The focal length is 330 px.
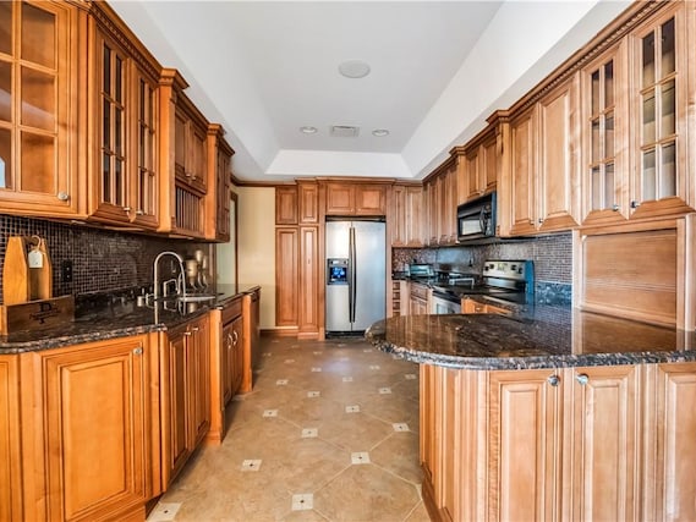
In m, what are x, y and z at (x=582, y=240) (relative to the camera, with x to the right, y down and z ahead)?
(1.46, -0.13, 1.99)

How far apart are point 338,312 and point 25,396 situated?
153 inches

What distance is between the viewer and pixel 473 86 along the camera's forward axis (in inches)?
98.4

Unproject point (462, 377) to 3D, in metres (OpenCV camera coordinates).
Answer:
(0.41, 0.41, 1.15)

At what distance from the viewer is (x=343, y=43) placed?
235 cm

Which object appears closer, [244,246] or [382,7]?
[382,7]

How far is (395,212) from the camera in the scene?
5085mm

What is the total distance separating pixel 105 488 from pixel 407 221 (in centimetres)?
442

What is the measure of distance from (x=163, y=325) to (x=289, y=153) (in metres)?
3.60

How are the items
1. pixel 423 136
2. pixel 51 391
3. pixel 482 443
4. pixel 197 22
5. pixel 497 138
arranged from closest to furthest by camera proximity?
pixel 482 443
pixel 51 391
pixel 197 22
pixel 497 138
pixel 423 136

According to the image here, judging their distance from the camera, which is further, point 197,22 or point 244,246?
point 244,246

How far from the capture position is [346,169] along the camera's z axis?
488cm

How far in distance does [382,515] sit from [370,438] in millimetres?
676

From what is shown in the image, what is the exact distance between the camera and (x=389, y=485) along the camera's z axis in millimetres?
1808

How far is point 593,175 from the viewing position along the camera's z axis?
69.6 inches

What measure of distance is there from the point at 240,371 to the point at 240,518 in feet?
4.68

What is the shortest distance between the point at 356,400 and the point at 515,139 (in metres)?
2.47

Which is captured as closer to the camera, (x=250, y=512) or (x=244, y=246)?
(x=250, y=512)

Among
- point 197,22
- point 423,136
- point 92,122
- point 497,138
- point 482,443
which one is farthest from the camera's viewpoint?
point 423,136

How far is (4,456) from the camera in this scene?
4.11 feet

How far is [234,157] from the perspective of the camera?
12.8ft

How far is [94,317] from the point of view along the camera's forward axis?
5.78 ft

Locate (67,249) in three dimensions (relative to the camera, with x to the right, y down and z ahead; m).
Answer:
(-1.60, -0.06, 1.98)
